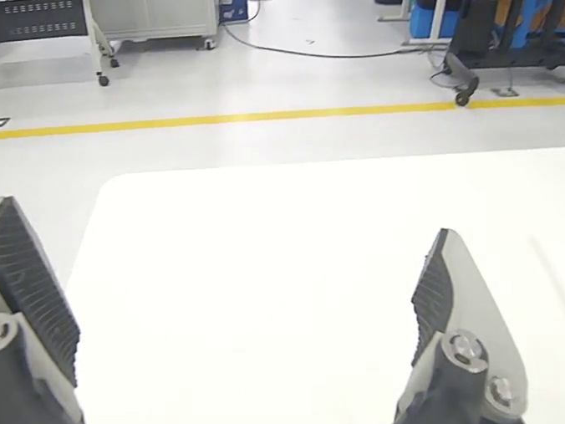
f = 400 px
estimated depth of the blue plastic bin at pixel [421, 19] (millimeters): 3021
